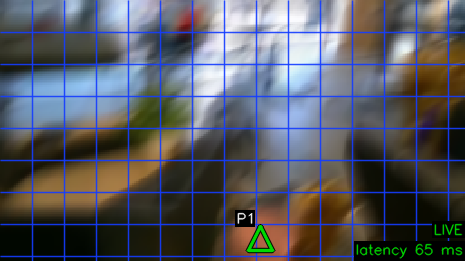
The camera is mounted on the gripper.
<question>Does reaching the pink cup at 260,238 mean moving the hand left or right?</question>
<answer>The lateral correction needed for the pink cup at 260,238 is to the left.</answer>
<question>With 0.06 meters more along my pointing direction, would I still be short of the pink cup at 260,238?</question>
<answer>yes</answer>
